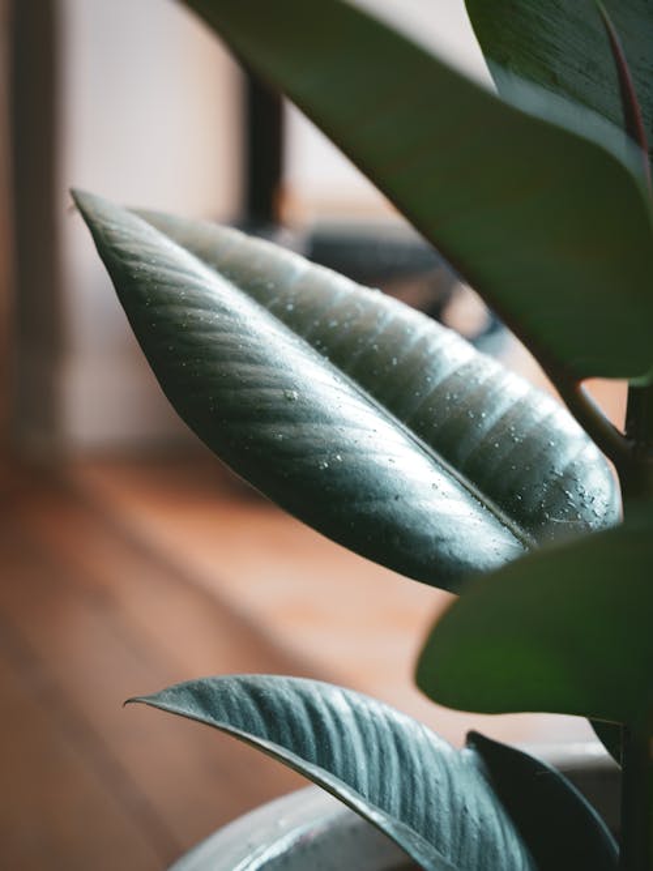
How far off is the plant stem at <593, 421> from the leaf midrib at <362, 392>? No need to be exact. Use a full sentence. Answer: The real-world distance between the leaf midrib at <362, 392> and the plant stem at <593, 421> is approximately 9 cm.
